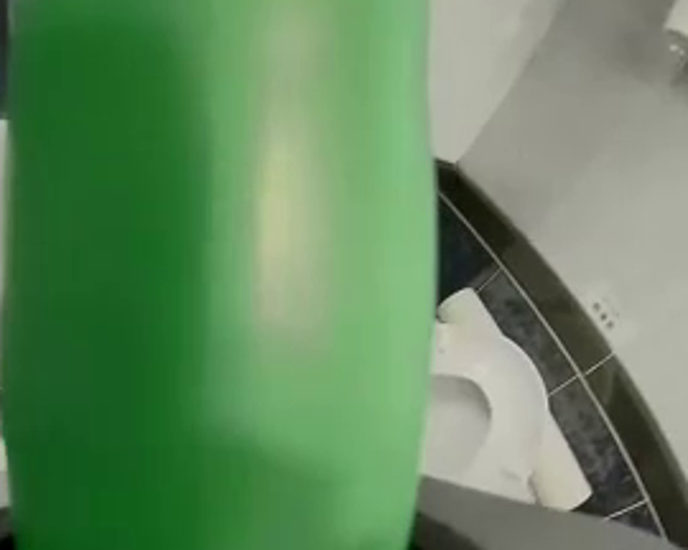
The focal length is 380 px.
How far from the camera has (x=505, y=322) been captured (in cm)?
74.9

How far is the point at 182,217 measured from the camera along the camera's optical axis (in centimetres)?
4.1

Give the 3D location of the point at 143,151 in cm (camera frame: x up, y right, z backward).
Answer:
(1.5, -2.3, -3.9)

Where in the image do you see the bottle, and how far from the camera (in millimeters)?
(212,225), 42 millimeters

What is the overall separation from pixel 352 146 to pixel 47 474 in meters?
0.064

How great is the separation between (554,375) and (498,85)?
1.726ft

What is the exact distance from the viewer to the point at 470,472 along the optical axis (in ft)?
1.672

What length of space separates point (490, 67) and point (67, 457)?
79.7 centimetres

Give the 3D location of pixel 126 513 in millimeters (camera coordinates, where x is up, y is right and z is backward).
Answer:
(-33, -27, -41)

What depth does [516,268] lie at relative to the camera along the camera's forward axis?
73.5 cm

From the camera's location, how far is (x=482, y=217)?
0.783 m

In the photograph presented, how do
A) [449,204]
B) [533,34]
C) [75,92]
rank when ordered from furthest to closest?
[449,204]
[533,34]
[75,92]

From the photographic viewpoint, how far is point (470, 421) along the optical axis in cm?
55.5

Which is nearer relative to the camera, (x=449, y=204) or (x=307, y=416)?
(x=307, y=416)

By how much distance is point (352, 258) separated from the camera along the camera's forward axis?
0.171ft

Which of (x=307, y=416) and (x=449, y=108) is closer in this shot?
(x=307, y=416)

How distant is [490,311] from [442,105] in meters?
0.395

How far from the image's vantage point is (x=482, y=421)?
53.0cm
